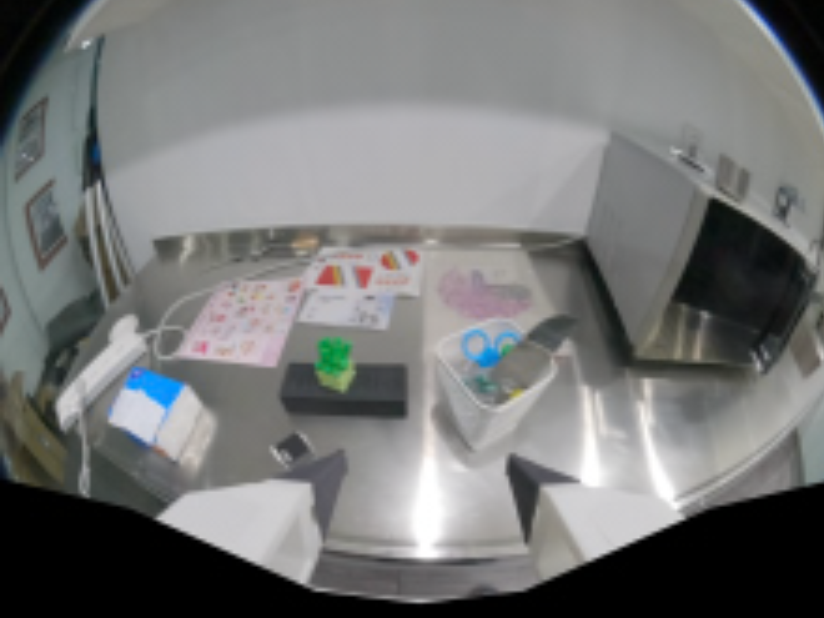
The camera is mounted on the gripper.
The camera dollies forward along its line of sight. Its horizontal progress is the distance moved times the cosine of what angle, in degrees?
41
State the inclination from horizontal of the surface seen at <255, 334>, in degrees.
1
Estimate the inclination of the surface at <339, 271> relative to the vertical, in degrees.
89
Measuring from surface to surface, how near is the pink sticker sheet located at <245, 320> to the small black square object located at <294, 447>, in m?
0.14
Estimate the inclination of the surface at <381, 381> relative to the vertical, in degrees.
88
